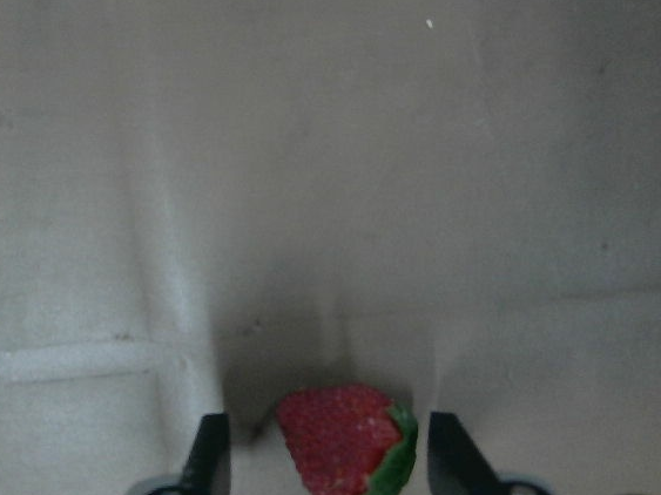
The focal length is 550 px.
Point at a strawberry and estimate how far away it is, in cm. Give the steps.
Location: (351, 439)
Edge pixels: (292, 456), (415, 442)
Span in pixels = sqrt((415 - 292)**2 + (456 - 442)**2) = 124 px
Real span ~ 3.2 cm
Depth = focal length * real span / span in pixels = 550 * 3.2 / 124 = 14.2 cm
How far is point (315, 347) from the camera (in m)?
0.15
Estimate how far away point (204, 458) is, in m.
0.13
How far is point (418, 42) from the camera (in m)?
0.14
